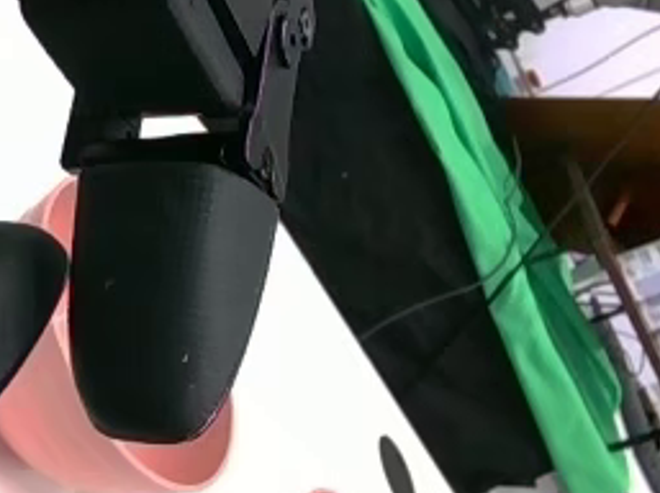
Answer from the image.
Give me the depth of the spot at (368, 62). 90.9 cm.
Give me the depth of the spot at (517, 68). 167.9 cm.
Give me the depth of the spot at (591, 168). 131.8 cm.
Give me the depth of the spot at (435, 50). 102.1 cm.
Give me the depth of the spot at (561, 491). 115.1 cm.
